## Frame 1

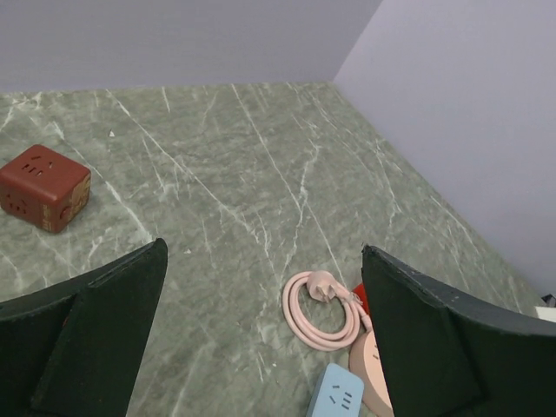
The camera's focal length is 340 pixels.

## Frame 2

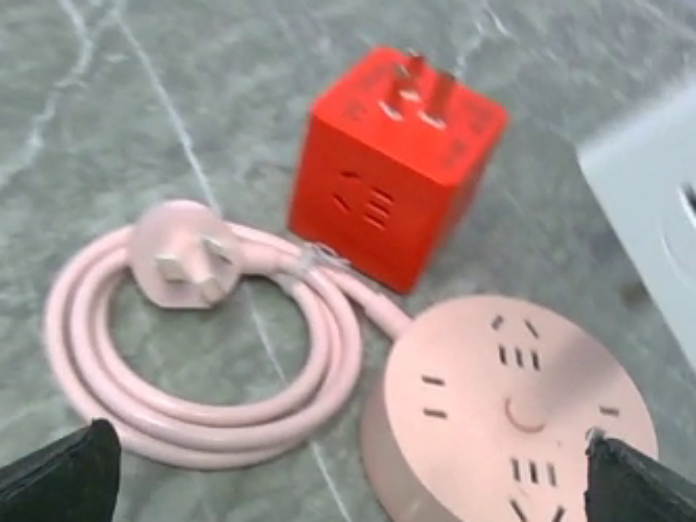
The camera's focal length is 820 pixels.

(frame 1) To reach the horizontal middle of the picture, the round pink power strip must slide left.
